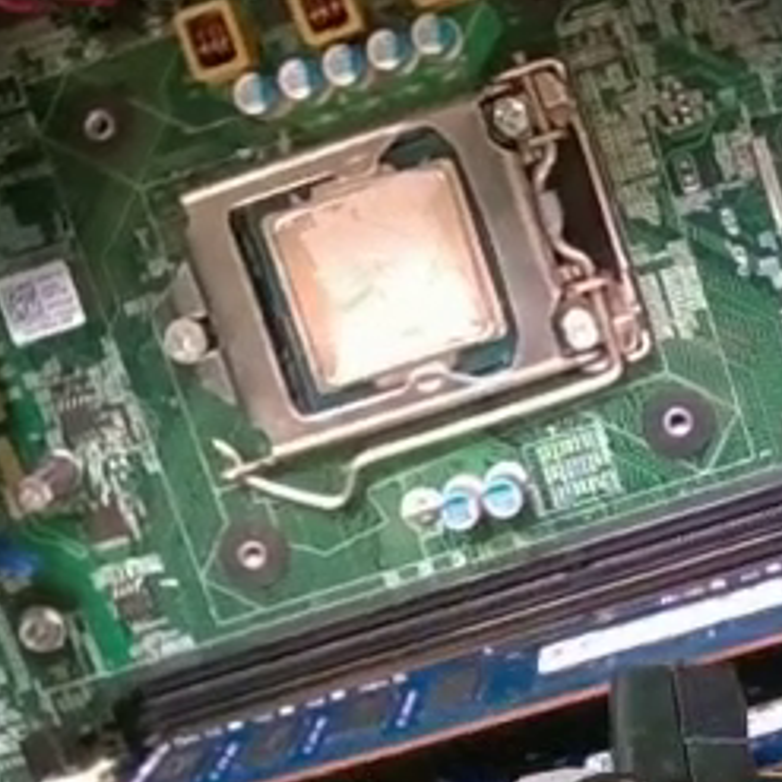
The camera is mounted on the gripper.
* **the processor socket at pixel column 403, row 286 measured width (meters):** 0.051
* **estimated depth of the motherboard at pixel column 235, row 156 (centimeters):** 20.3
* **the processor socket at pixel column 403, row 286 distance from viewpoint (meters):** 0.200
